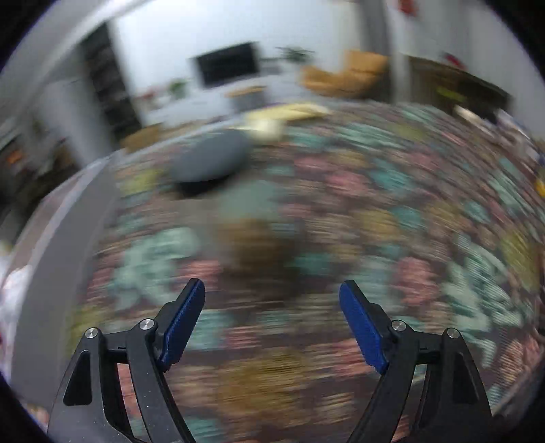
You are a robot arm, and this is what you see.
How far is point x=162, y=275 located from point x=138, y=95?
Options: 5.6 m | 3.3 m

3.3 m

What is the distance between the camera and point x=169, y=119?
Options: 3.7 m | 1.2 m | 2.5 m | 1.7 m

2.5 m

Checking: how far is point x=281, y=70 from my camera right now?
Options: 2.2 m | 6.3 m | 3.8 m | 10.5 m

2.2 m

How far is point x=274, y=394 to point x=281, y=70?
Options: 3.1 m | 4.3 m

3.1 m

